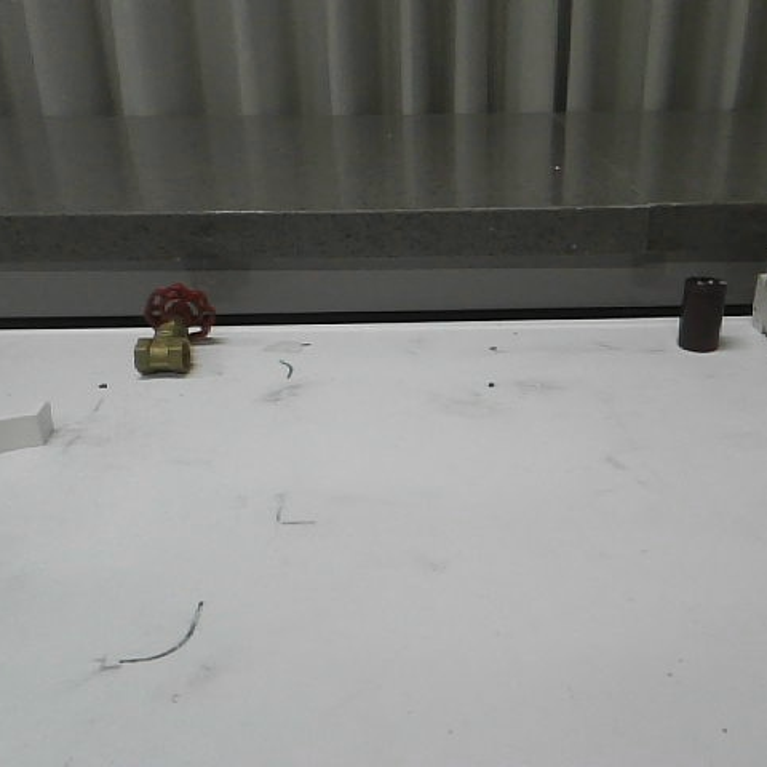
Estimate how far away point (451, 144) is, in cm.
127.9
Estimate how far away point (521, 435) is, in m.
0.485
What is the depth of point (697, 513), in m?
0.407
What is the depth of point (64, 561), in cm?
37.6
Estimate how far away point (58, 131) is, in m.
1.221
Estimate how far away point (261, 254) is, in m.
0.629
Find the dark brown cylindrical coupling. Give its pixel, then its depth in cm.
(703, 299), 57.5 cm
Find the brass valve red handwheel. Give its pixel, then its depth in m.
(179, 315), 0.600 m
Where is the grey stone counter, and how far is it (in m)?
(91, 214), 0.624 m
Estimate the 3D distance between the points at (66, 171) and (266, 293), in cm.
78.5
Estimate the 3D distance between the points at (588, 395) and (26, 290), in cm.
47.1
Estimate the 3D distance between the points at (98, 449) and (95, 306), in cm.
23.5
